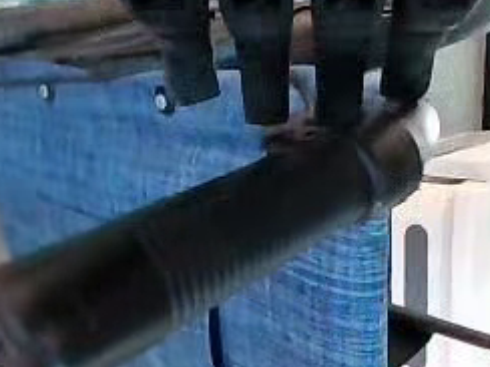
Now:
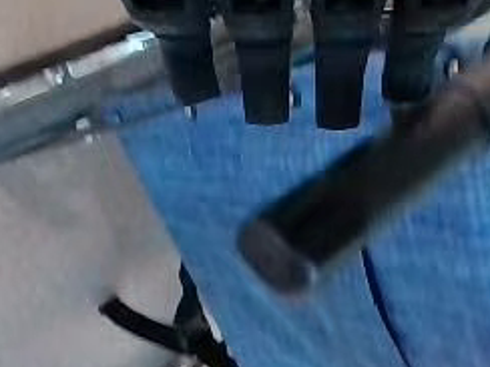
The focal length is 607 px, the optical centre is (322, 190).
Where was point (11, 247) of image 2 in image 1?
out of view
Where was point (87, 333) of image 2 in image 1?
out of view
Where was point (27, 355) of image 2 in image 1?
out of view
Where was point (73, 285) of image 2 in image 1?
out of view
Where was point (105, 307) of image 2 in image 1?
out of view
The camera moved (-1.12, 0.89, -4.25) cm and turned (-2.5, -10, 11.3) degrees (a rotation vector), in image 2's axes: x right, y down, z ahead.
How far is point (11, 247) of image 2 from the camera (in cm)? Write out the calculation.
Same point in image 1: out of view, so can't triangulate
Estimated depth ≈ 73.2 cm
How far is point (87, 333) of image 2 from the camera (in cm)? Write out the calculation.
Same point in image 1: out of view, so can't triangulate
Estimated depth ≈ 79.5 cm
